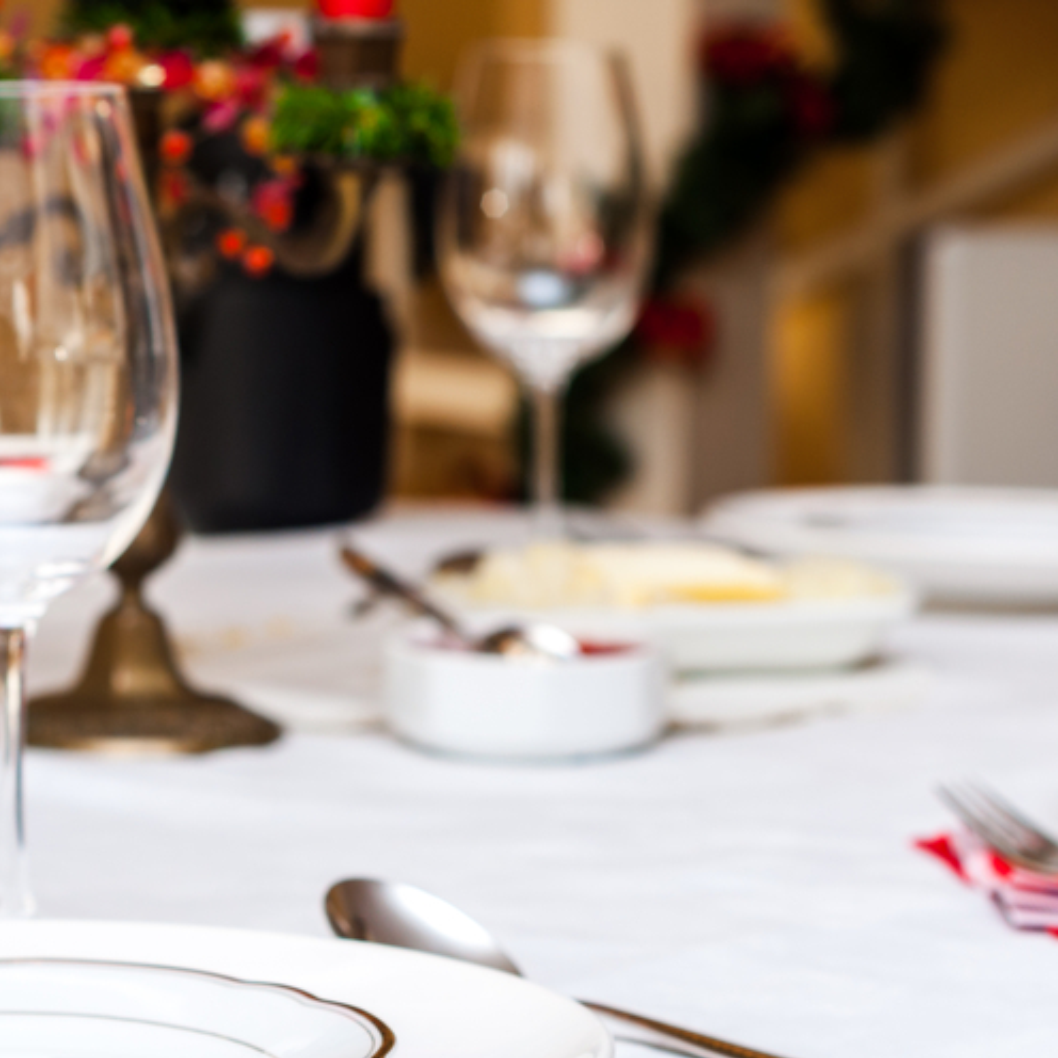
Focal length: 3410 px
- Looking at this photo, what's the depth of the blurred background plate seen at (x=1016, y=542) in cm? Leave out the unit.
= 170.5
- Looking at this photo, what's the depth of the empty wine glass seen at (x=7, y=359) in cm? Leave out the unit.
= 84.2
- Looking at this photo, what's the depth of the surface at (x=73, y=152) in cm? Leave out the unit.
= 84.4
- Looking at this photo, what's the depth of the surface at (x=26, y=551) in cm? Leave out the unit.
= 86.0
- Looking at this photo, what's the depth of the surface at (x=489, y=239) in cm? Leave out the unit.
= 151.1
